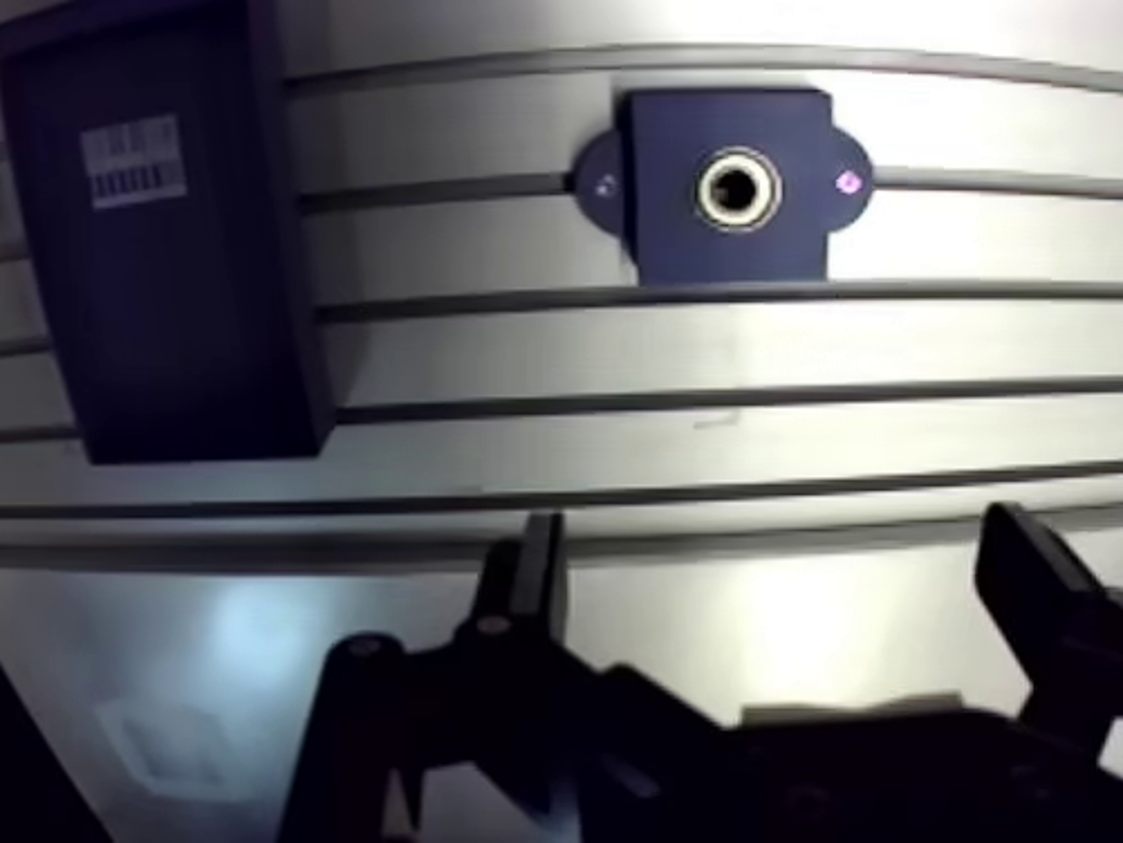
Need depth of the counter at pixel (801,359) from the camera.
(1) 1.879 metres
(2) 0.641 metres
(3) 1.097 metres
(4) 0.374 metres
(4) 0.374 metres
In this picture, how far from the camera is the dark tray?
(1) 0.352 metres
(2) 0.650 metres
(1) 0.352 metres
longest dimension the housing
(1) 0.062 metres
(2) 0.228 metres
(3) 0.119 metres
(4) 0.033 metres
(3) 0.119 metres
